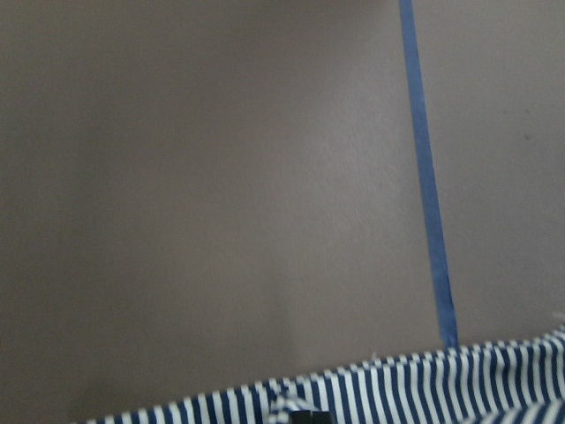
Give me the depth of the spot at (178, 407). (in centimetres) 17 cm.
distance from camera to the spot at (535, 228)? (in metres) 0.24 m.
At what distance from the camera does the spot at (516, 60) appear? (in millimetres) 288 mm.
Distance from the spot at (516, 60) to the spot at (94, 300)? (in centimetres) 31 cm.
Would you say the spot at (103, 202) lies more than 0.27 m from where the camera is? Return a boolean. False
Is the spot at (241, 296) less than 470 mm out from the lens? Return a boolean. True
